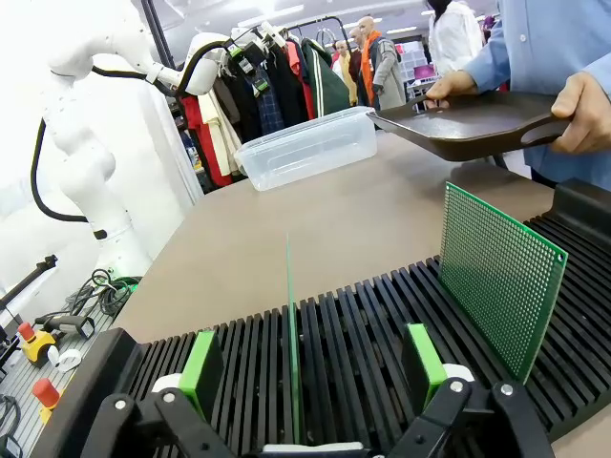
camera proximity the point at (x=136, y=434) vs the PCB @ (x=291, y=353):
point at (x=136, y=434)
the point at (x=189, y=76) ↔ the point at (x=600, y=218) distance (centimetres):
80.1
